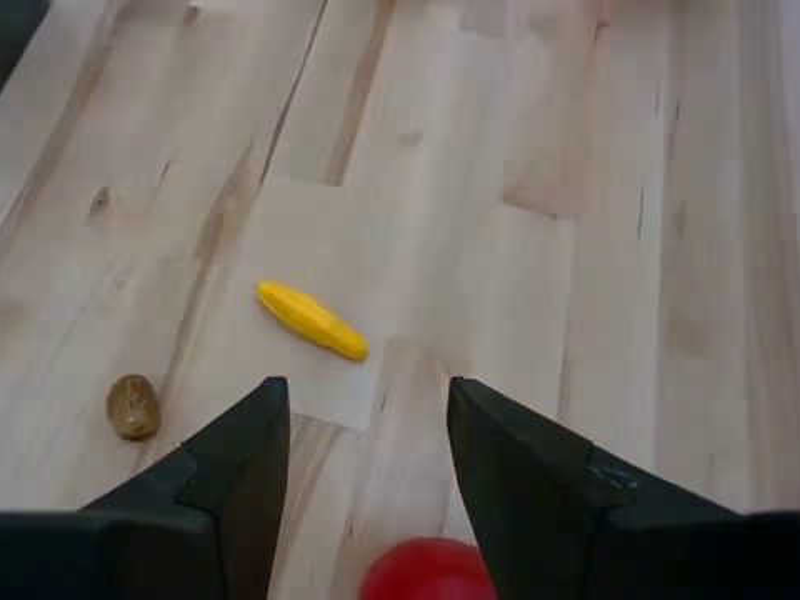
- Tell the distance of the fingers tips to the red fruit. (in centimetres)
= 12.1
- Looking at the gripper, is the yellow pepper off to its left or its right?
= left
- Tell me how much farther the gripper must advance to line up with the yellow pepper. (in centimetres)
= 14.5
